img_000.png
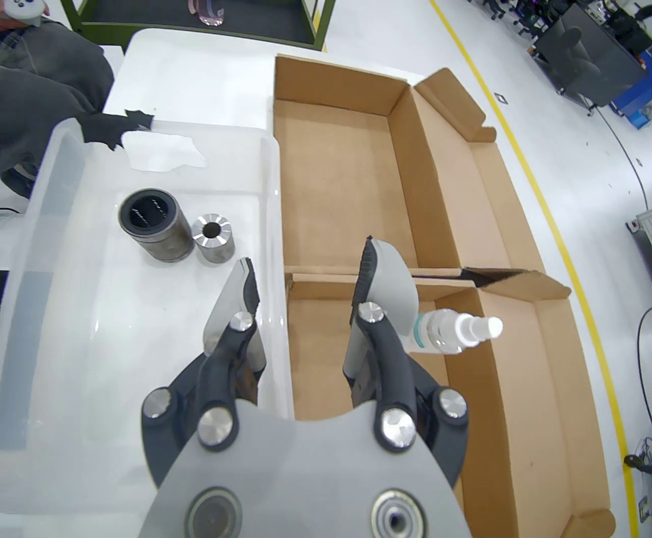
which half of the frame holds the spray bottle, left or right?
Right.
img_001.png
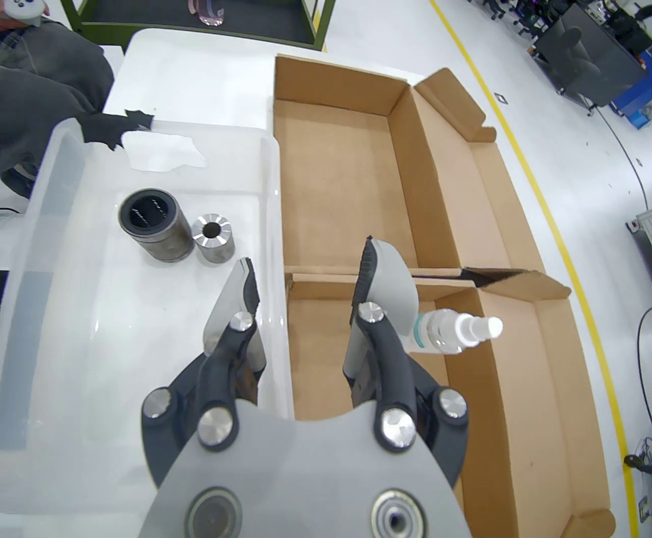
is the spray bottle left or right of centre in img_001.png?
Right.
